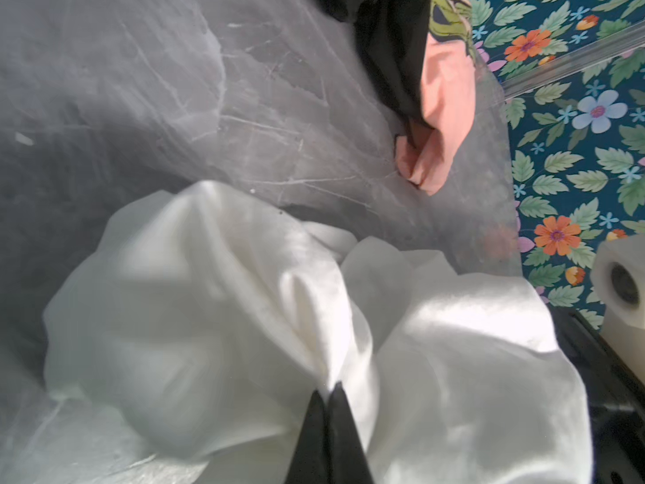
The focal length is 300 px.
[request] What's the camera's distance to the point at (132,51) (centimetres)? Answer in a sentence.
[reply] In this image, the depth of the point at (132,51) is roughly 15.9 cm.
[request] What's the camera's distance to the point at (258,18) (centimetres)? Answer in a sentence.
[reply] The camera's distance to the point at (258,18) comes out to 21.8 cm.
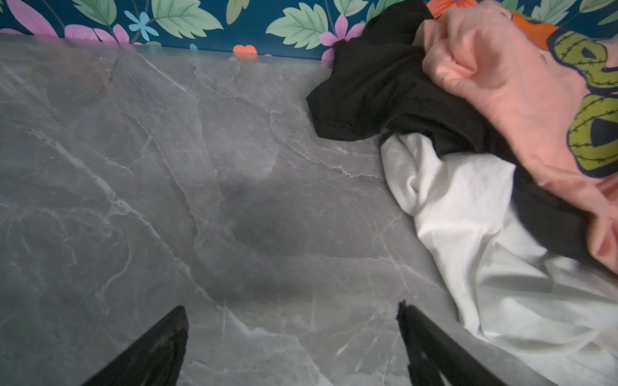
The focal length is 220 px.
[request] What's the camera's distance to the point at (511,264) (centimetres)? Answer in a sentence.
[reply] In this image, the depth of the point at (511,264) is roughly 16.9 cm.
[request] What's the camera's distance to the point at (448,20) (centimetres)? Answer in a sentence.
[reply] The camera's distance to the point at (448,20) comes out to 19.0 cm.
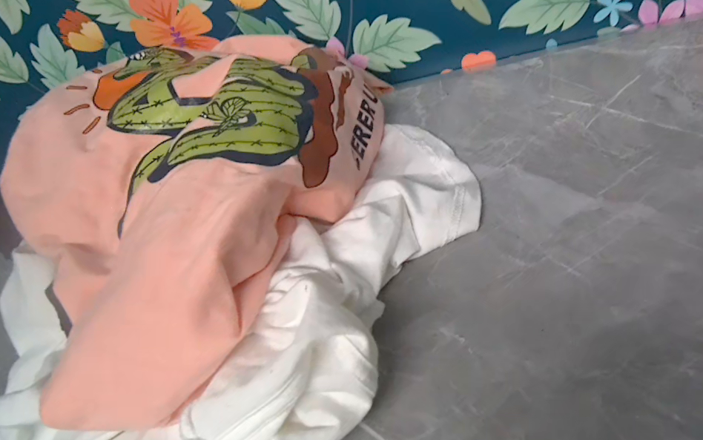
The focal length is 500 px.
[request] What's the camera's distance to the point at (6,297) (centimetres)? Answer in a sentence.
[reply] In this image, the depth of the point at (6,297) is roughly 40.4 cm.
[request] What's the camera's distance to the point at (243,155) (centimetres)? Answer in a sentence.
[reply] The camera's distance to the point at (243,155) comes out to 30.4 cm.
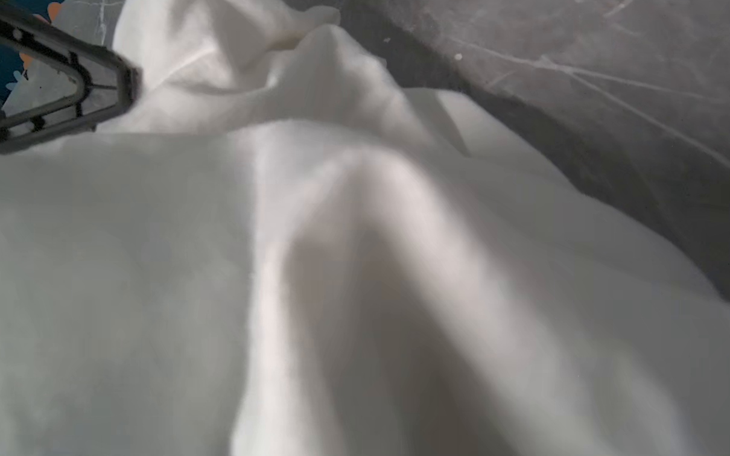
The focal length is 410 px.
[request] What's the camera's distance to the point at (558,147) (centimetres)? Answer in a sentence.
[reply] In this image, the depth of the point at (558,147) is roughly 16.8 cm.
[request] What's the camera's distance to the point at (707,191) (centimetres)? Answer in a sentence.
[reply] The camera's distance to the point at (707,191) comes out to 14.8 cm.
